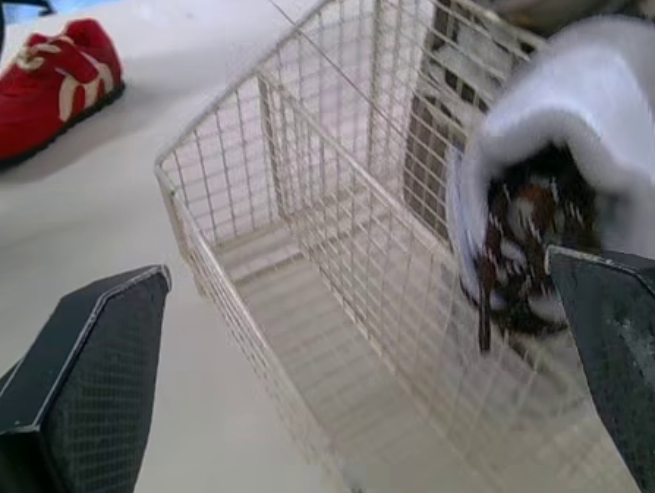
<question>distance from the spot at x=254, y=263 to the spot at x=438, y=9?
A) 21.0 cm
B) 219.9 cm
C) 100.5 cm
D) 45.9 cm</question>
<answer>A)</answer>
<question>distance from camera to the spot at x=482, y=60?
A) 11.8 cm
B) 24.3 cm</question>
<answer>B)</answer>
<question>Is the spot at x=428, y=468 nearer the camera than the spot at x=79, y=377 is?
A) Yes
B) No</question>
<answer>B)</answer>
<question>Would you say the spot at x=120, y=256 is behind the spot at x=438, y=9, depth-wise, from the camera's view?
A) No
B) Yes</question>
<answer>B)</answer>
<question>Work out which of the spot at x=254, y=263 and the spot at x=633, y=418 is closer to the camera.
A) the spot at x=633, y=418
B) the spot at x=254, y=263</question>
<answer>A)</answer>
